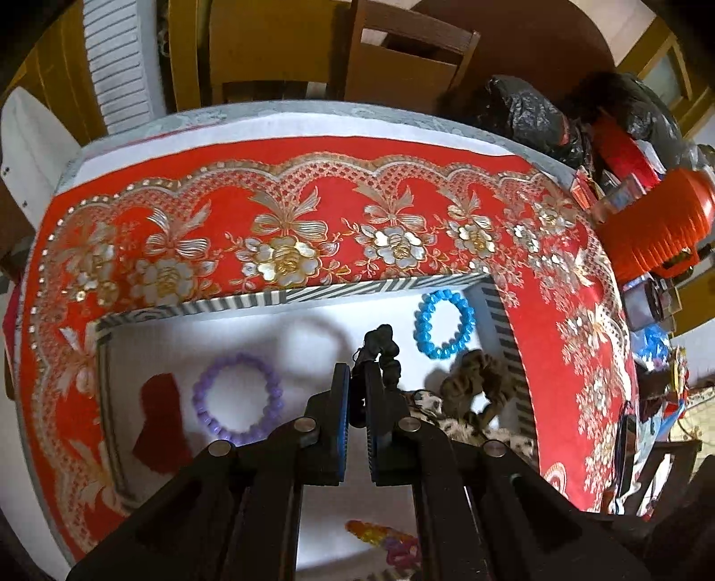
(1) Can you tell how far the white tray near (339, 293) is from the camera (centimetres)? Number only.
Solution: 19.8
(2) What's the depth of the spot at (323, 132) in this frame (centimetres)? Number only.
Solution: 29.7
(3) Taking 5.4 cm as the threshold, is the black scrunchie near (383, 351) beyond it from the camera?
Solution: yes
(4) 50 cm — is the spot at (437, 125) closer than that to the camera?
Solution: yes
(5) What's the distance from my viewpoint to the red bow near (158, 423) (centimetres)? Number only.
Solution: 14.3
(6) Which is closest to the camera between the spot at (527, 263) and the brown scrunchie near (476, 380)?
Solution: brown scrunchie near (476, 380)
